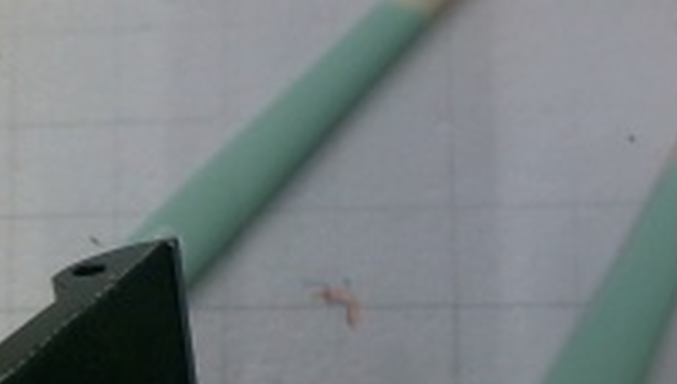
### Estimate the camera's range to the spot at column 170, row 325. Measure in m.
0.098 m.

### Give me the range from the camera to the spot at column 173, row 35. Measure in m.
0.164 m.

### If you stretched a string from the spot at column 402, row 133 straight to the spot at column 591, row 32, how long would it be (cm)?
4.3 cm.

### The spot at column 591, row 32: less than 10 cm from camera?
No.

